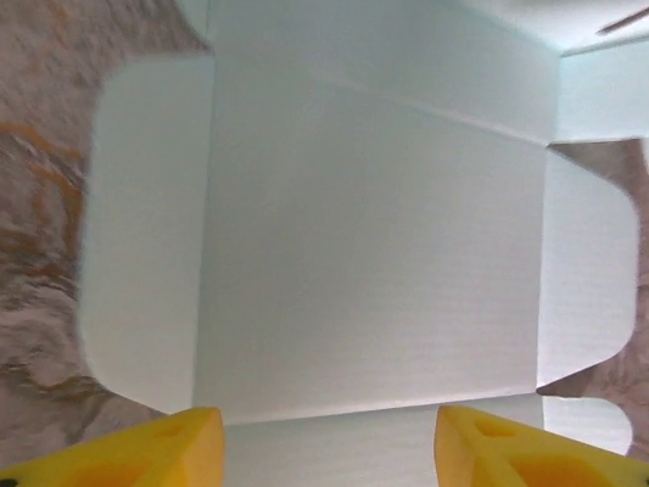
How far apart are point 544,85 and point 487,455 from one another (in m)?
0.176

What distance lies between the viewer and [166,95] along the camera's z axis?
0.407 feet

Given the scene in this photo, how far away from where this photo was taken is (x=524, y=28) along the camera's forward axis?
192 millimetres

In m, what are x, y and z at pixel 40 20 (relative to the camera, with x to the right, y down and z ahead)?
(-0.066, -0.052, 0.110)

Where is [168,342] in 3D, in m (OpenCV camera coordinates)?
(-0.040, 0.026, 0.123)

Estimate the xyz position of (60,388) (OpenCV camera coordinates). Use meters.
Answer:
(-0.062, 0.034, 0.110)

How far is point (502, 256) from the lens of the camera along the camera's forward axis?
18.5cm

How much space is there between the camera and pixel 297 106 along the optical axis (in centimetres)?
14.3

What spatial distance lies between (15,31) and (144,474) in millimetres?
101

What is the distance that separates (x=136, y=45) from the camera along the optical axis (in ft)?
0.396

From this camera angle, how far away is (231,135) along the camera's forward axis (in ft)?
0.435

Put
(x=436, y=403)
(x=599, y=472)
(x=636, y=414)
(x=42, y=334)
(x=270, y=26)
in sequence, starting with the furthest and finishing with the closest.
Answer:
(x=636, y=414) → (x=436, y=403) → (x=270, y=26) → (x=42, y=334) → (x=599, y=472)

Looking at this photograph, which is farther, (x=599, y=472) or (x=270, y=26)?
(x=270, y=26)

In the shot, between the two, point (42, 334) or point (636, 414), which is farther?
point (636, 414)

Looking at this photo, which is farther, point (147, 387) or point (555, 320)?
point (555, 320)

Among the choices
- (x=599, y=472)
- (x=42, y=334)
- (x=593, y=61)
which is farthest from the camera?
(x=593, y=61)

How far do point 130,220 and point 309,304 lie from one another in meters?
0.056

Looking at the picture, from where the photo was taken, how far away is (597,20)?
7.16 inches

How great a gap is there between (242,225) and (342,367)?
0.054 metres

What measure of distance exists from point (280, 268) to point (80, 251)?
0.053 metres

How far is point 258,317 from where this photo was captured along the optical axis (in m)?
0.135

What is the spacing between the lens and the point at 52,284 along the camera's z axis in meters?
0.110

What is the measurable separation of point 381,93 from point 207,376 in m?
0.104
